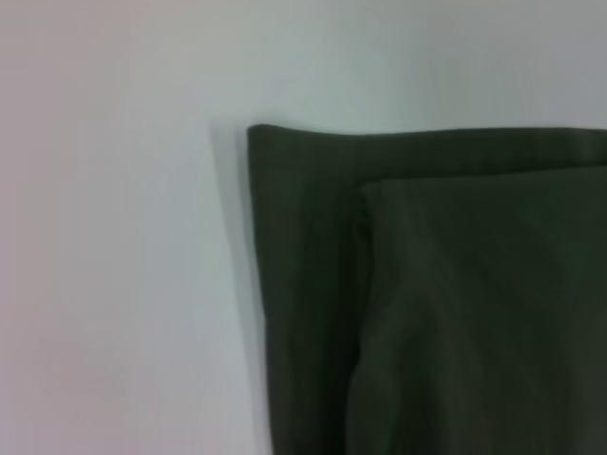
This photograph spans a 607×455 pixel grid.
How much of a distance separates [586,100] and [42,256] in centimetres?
22.4

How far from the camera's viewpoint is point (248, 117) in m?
0.21

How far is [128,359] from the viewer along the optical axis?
0.18m

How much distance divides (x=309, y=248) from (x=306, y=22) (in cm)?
8.9

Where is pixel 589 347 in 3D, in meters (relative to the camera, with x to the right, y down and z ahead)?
(0.104, 0.044, 0.215)

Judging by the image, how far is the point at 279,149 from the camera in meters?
0.20

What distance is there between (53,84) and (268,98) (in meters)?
0.07

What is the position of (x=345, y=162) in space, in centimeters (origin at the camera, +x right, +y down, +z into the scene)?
(1.5, -2.4, 21.1)

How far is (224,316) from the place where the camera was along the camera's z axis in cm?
18.9

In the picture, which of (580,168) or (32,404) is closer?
(32,404)

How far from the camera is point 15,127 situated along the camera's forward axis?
18.4 cm

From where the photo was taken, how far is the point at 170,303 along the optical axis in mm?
185

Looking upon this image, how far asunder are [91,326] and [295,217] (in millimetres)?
73

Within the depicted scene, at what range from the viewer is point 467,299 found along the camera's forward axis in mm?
203

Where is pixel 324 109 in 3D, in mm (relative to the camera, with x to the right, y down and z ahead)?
(8, -44, 217)

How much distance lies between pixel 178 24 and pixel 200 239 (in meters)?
0.08

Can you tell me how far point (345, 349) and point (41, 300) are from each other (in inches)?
3.77

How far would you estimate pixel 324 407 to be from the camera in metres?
0.19

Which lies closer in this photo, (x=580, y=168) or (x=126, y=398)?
(x=126, y=398)

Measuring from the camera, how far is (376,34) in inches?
9.14
